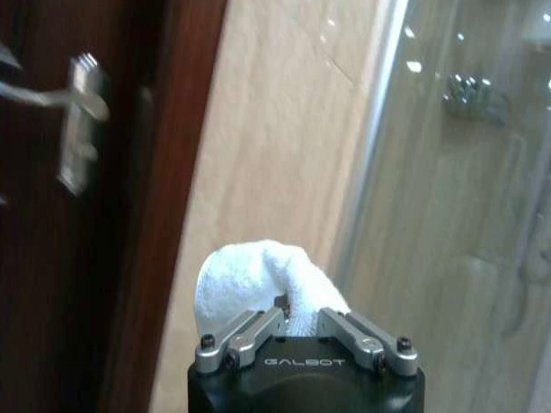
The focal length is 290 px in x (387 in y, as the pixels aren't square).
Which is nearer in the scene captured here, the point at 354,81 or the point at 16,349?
the point at 16,349

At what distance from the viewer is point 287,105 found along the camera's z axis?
574 mm

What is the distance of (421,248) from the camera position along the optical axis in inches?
29.26

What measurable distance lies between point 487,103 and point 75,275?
883 millimetres

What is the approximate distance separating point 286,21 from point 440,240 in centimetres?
53.4

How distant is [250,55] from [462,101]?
556 mm

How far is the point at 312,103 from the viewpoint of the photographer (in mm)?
625

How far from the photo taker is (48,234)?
0.425m

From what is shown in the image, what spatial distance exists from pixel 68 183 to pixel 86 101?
94 mm

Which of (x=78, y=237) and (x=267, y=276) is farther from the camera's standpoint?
(x=78, y=237)

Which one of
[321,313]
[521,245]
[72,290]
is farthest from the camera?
[521,245]

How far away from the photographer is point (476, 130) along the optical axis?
69.0 cm

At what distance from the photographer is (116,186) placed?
46.3 cm

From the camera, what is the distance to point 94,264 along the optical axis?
0.471m

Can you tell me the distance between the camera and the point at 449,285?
689 mm

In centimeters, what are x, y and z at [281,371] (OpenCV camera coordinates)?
(0.3, 5.1, 11.9)

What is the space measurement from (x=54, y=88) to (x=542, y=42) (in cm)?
91.9

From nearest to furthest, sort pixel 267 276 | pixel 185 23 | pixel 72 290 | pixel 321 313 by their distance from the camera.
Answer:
pixel 321 313 → pixel 267 276 → pixel 185 23 → pixel 72 290

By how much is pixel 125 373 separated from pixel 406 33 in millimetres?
887

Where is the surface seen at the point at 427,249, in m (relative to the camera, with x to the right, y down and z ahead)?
(0.384, 0.081, 0.731)

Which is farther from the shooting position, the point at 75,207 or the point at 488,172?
the point at 488,172

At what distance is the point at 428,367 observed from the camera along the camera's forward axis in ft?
2.317

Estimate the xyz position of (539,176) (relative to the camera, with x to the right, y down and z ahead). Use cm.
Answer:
(55.3, -4.7, 60.0)
